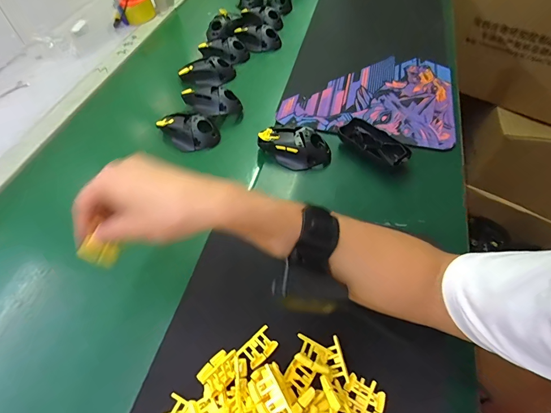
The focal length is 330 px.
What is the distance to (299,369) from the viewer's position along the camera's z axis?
33.8 centimetres

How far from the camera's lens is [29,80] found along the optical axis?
0.72 meters

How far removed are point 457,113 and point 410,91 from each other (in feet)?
0.30

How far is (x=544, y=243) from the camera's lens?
886 millimetres

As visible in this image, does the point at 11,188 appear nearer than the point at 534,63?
Yes

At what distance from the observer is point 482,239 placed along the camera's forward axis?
983 millimetres

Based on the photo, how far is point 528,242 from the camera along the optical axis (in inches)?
35.78

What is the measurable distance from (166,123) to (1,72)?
0.53m

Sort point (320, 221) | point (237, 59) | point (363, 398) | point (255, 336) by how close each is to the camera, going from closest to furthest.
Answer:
point (320, 221) → point (363, 398) → point (255, 336) → point (237, 59)

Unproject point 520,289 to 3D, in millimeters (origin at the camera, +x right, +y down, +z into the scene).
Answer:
(167, 56, 230)

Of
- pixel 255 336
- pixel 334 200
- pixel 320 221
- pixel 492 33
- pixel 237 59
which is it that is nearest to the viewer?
pixel 320 221

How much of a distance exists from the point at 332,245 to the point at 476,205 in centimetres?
82.3

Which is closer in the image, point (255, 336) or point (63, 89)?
point (255, 336)

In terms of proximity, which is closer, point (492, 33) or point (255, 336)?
point (255, 336)

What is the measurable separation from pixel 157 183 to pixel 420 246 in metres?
0.26

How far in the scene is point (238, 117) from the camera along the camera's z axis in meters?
0.60

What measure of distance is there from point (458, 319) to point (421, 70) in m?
0.53

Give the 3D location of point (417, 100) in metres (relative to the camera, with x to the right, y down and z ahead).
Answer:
(0.253, -0.190, 0.588)

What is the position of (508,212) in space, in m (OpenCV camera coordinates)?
(0.620, 0.014, 0.891)

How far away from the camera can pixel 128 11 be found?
0.80 metres

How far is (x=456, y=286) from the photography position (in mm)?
277

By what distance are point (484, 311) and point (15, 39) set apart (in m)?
1.07

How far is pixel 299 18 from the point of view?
793mm
